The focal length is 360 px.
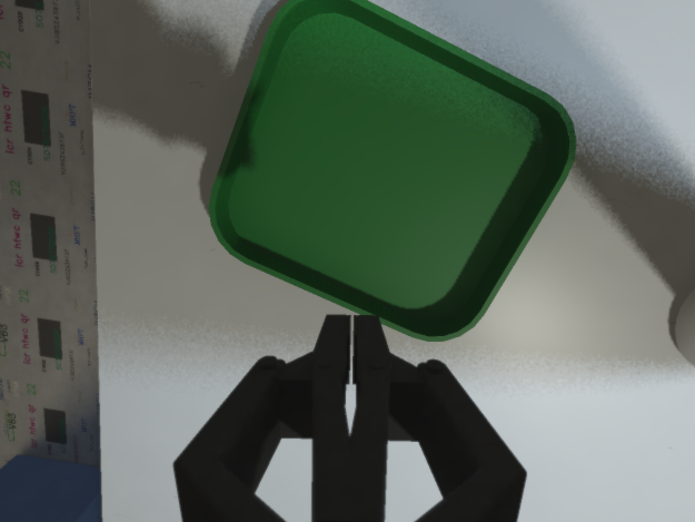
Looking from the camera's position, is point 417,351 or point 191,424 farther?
point 191,424

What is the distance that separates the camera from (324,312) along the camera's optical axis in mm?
274

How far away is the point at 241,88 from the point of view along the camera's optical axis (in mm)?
236

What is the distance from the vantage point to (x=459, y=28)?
222 millimetres

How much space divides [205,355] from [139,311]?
0.06 metres

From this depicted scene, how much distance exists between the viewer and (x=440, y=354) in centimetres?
28.0

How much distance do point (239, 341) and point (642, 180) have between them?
0.31 meters

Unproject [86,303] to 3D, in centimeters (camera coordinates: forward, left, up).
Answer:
(122.4, 89.0, -14.4)

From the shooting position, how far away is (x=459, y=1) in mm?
219

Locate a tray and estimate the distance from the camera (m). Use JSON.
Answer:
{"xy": [386, 166], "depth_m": 0.242}

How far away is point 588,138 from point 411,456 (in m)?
0.28

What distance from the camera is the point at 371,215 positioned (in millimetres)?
251

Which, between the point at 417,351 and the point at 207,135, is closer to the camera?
the point at 207,135

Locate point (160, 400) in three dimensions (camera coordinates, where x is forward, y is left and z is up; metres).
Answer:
(0.300, 0.156, -0.116)

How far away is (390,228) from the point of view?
25.3 cm

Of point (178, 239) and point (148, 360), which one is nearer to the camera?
point (178, 239)

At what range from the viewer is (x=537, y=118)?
0.23 metres

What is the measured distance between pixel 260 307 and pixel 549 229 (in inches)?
8.63
